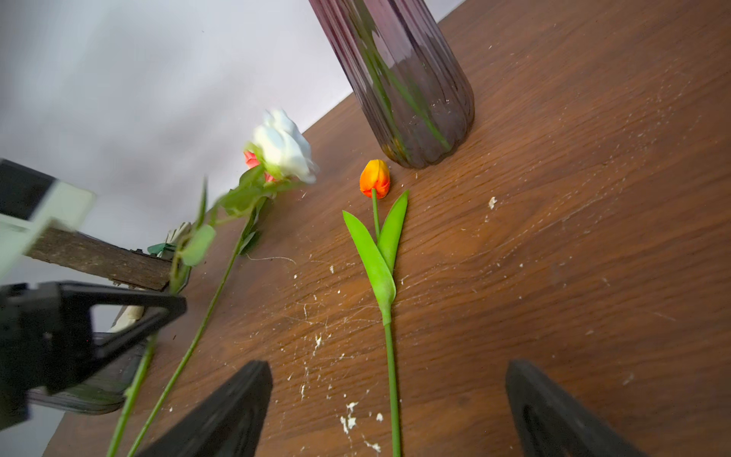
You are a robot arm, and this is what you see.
The axial distance from the jaws to the orange tulip is 205 millimeters.
In the plane normal to the approach direction, the tool must move to align with the orange tulip by 7 millimeters to the left and 11 millimeters up.
